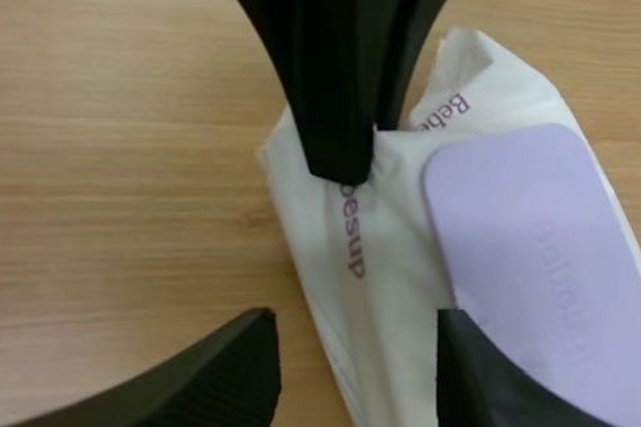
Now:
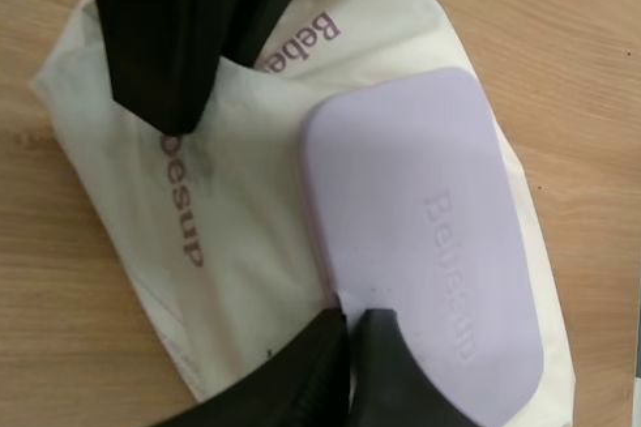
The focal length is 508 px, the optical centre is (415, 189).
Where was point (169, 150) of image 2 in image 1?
[346, 194]
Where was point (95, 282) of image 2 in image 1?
[308, 316]
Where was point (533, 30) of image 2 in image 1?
[600, 41]
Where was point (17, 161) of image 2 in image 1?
[242, 237]
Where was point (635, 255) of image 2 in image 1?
out of view
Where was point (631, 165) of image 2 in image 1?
out of view
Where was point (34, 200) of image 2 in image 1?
[257, 262]
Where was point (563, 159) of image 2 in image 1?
out of view
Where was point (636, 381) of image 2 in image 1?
out of view
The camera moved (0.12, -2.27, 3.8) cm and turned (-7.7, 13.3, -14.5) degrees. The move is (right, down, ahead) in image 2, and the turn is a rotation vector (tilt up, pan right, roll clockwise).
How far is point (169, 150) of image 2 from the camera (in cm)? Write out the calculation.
Match in image 1: (346, 194)
Lens distortion: small
Corrected for the turn = (346, 194) rotated by (7.7, -13.3, 14.5) degrees = (229, 90)
Shift in x = 229 - 169 = 60 px
Pixels from centre = 229 - 415 = -186 px
Depth = (focal length · move right - pixels from centre · move ahead) / shift = (508 · 0.12 - (-186) · 3.8) / 60 = (60.96 - (-706.8)) / 60 = 767.76 / 60 = 12.8 cm
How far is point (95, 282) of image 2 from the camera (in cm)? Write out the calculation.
Match in image 1: (308, 316)
Lens distortion: small
Corrected for the turn = (308, 316) rotated by (7.7, -13.3, 14.5) degrees = (158, 206)
Shift in y = 206 - 282 = -76 px
Pixels from centre = 206 - 189 = 17 px
Depth = (focal length · move down - pixels from centre · move ahead) / shift = (508 · (-2.27) - 17 · 3.8) / (-76) = (-1153.16 - 64.6) / (-76) = -1217.76 / (-76) = 16.0 cm
